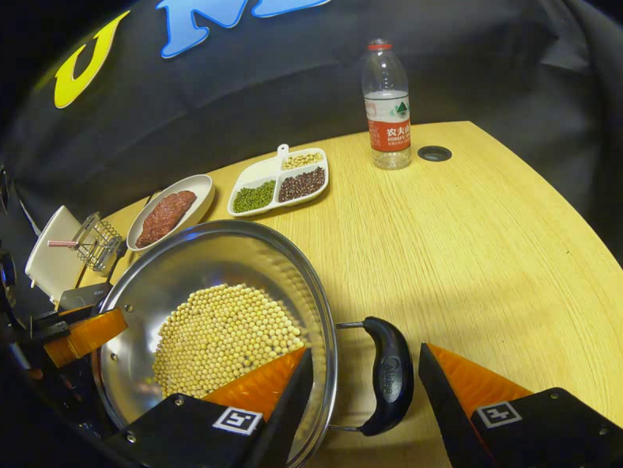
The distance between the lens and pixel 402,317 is 19.1 cm.
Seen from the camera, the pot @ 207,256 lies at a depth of 25.1 cm.
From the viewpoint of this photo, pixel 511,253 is 19.3 cm away.
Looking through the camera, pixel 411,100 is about 40.0 cm away.
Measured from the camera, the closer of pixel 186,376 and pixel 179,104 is pixel 186,376.
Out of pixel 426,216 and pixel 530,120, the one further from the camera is pixel 530,120.
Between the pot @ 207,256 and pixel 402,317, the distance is 20.1 cm.
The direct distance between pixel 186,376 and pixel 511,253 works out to 35.3 cm.
